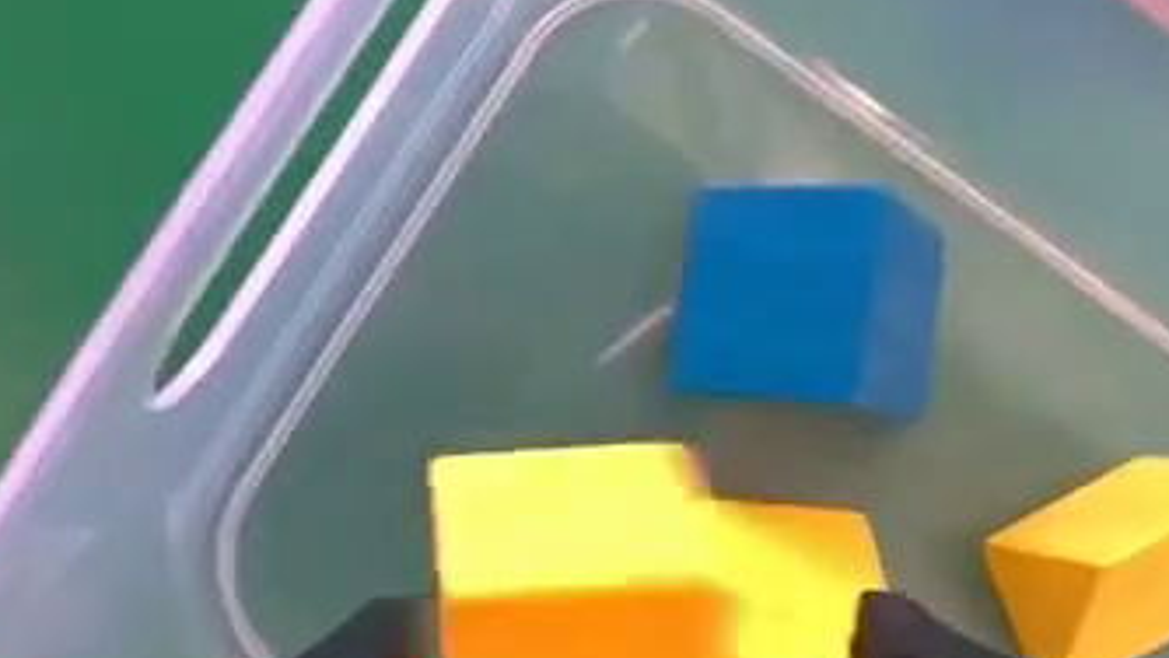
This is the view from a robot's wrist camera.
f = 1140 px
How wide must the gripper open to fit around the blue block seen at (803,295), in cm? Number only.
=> 3.8
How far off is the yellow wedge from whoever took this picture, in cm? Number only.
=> 16.3
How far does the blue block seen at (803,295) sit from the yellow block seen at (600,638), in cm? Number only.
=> 6.1
